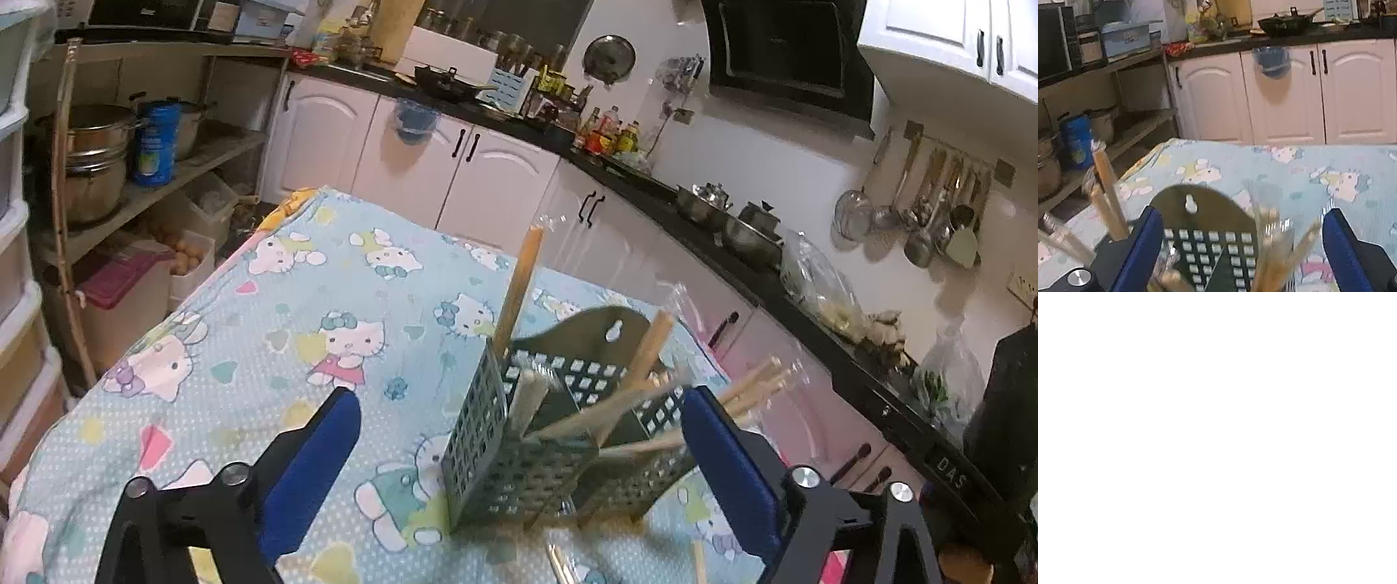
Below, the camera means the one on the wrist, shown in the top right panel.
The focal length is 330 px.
Find the depth of point [1302, 137]. (in m)
About 1.77 m.

Relative to the camera, is point [1166, 61] farther off than point [1179, 23]?
Nope.

Camera-to-point [1339, 18] range (m)?
About 1.89 m.

